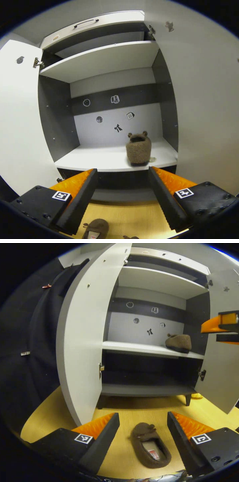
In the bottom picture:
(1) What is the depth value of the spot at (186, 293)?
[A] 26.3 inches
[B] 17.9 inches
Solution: [B]
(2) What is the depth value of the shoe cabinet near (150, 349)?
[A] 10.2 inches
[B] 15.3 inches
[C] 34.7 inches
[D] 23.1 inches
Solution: [B]
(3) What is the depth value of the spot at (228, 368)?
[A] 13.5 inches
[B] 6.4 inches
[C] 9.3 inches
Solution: [C]
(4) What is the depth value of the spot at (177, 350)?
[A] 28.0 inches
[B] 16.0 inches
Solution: [B]
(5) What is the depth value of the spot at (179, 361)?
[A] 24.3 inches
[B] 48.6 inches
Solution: [A]
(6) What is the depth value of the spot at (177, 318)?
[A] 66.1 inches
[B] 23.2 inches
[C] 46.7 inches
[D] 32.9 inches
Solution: [B]
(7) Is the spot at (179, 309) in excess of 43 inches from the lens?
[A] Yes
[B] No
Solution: [B]
